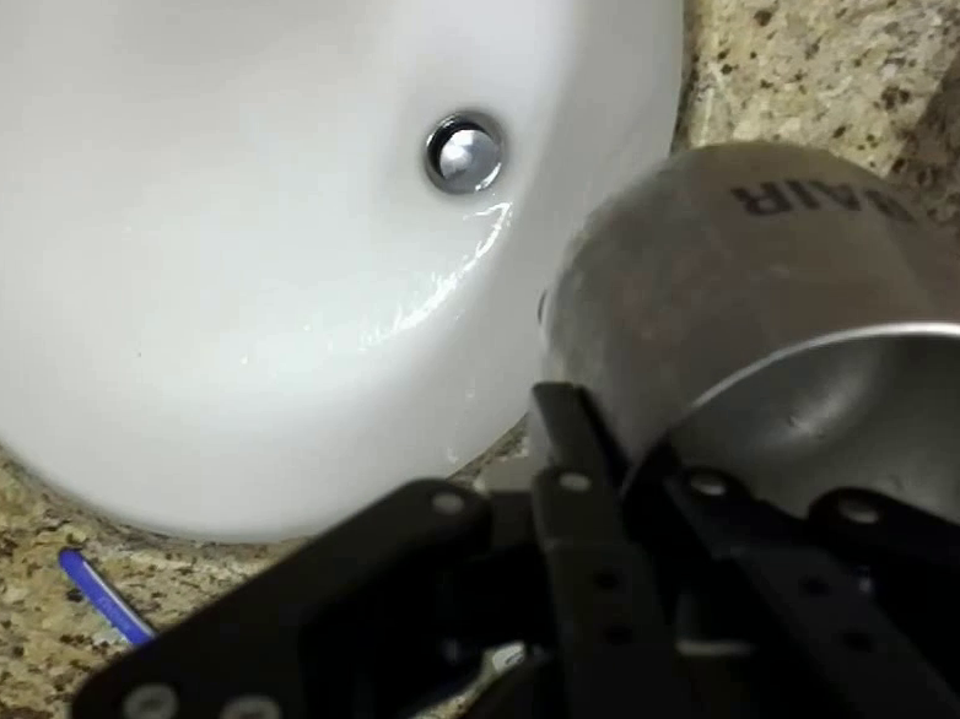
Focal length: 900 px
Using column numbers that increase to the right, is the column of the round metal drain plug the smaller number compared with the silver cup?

yes

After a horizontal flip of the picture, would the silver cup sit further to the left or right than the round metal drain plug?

left

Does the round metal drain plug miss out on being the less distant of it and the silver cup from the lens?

yes

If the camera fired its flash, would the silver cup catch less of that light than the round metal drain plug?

no

